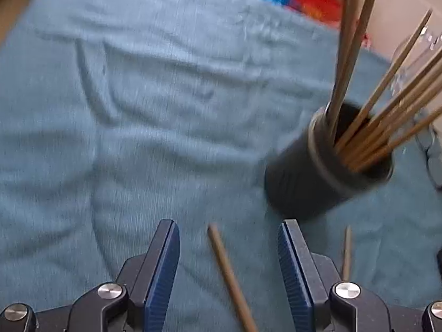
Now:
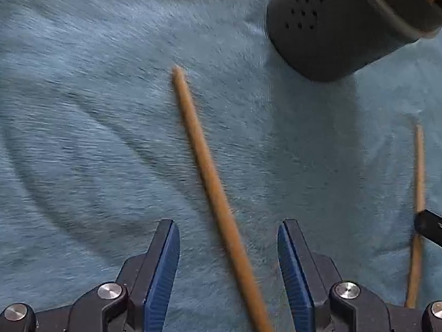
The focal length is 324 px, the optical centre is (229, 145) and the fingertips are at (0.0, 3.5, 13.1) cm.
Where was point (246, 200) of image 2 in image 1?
[256, 302]
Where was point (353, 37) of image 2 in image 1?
[318, 198]
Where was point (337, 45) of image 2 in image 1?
[309, 202]
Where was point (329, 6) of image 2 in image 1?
[303, 179]
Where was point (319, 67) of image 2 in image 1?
[300, 212]
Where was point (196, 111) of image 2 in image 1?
[224, 250]
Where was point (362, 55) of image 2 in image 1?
[326, 206]
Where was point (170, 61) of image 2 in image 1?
[206, 218]
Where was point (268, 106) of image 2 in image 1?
[267, 242]
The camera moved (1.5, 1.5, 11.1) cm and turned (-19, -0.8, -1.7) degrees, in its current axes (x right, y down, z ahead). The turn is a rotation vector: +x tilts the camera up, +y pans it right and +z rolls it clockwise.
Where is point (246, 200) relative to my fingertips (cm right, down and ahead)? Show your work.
Match in image 1: (256, 302)
Lens distortion: too large to triangulate
Estimated depth ≈ 16.6 cm
Right of the camera = (x − centre x) × depth / focal length = (246 − 229) × 16.6 / 324 = 0.9 cm
Down from the camera = (y − centre y) × depth / focal length = (200 − 145) × 16.6 / 324 = 2.8 cm
From the fingertips = (right, down, depth) − fingertips = (0.9, 2.8, 16.6) − (0.0, 3.5, 13.1) = (0.9, -0.7, 3.5) cm
Would closing now pinch that exact spot? no
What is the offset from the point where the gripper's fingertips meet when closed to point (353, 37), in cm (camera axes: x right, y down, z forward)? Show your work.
Match in image 1: (318, 198)
Lens distortion: too large to triangulate
Estimated depth ≈ 15.6 cm
Right of the camera ≈ 6.5 cm
Down from the camera ≈ -5.7 cm
From the fingertips = (right, down, depth) − fingertips = (6.5, -5.7, 15.6) − (0.0, 3.5, 13.1) = (6.5, -9.2, 2.5) cm
Would closing now pinch that exact spot? no
